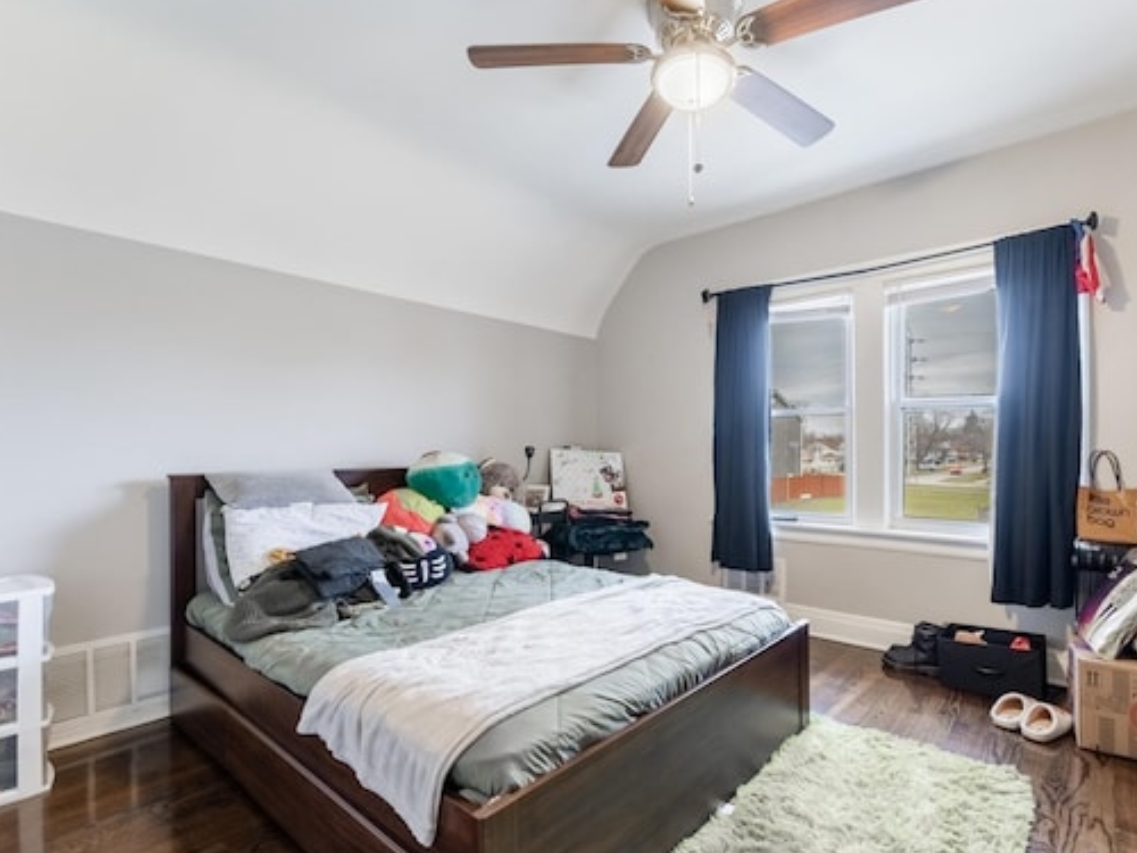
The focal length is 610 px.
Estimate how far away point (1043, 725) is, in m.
2.400
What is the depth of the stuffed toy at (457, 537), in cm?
305.7
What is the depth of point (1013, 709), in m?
2.527
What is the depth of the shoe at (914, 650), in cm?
302.9
